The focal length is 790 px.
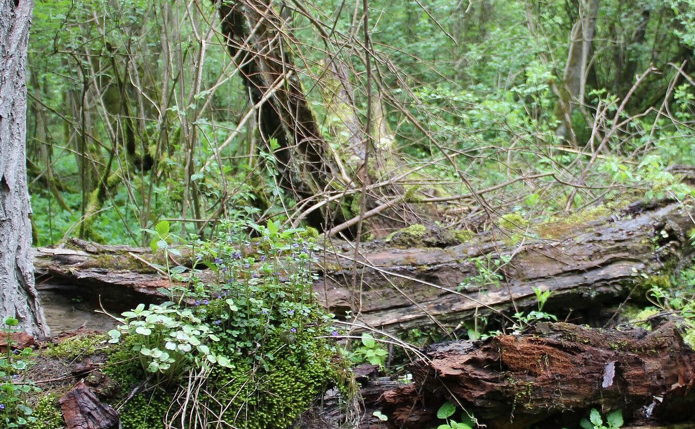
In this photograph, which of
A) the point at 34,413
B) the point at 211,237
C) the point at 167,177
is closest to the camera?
the point at 34,413

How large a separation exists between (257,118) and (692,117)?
7.65 meters

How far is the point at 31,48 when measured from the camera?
257 inches

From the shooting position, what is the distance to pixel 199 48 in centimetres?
434

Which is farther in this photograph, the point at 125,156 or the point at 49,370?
the point at 125,156

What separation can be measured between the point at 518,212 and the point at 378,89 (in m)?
2.24

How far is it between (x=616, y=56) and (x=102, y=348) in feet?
38.4

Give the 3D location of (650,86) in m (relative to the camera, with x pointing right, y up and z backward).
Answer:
(5.05, 2.12, -12.96)

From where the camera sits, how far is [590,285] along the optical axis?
174 inches

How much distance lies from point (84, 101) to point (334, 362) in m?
3.85

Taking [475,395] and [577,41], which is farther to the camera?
[577,41]

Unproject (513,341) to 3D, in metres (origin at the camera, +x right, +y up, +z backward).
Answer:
(0.66, -0.51, -3.06)

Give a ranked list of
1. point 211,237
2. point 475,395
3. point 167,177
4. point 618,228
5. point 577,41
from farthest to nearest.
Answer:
point 577,41 → point 167,177 → point 618,228 → point 211,237 → point 475,395

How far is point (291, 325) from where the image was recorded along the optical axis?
293 centimetres

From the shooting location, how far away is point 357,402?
123 inches

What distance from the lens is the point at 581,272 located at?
4483 mm

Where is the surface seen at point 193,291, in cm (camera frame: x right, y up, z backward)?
(-57, -29, -295)

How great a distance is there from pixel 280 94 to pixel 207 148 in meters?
0.60

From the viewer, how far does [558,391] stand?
3066 mm

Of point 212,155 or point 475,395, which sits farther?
point 212,155

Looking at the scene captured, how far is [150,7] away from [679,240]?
12.1ft

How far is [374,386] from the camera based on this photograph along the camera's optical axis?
10.6 ft

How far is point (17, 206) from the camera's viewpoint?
10.8 feet
